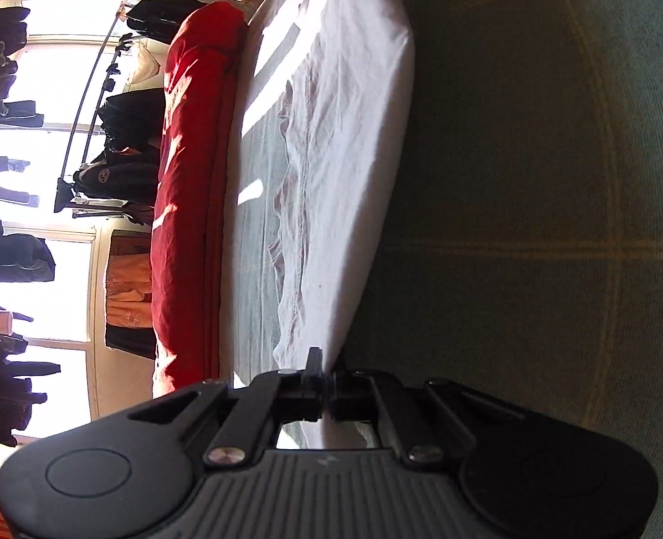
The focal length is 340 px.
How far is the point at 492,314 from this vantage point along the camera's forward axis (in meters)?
0.144

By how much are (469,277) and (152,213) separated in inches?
75.78

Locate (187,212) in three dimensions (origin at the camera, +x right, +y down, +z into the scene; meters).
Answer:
(-0.306, -0.124, 0.679)

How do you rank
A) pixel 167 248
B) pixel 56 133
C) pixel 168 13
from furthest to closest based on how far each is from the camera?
pixel 56 133
pixel 168 13
pixel 167 248

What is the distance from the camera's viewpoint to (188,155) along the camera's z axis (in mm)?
683

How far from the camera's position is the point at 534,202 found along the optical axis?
5.05 inches

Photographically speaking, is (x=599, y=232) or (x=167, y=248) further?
(x=167, y=248)

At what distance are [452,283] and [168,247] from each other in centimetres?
66.0

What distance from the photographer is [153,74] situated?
6.483ft

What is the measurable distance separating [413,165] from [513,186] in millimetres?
72

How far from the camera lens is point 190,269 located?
0.675 m

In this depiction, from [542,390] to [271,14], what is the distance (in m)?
0.786

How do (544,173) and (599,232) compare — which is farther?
(544,173)

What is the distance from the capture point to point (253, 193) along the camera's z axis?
0.493m

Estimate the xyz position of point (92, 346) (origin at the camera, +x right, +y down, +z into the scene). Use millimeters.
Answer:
(-1616, 515, 1859)

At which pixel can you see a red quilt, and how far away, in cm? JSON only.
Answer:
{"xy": [189, 196], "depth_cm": 68.1}

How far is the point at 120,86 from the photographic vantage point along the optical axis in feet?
6.224

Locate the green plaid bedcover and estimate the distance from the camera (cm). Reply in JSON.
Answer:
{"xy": [535, 196], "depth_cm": 12.8}

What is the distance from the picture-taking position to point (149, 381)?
1.983 metres
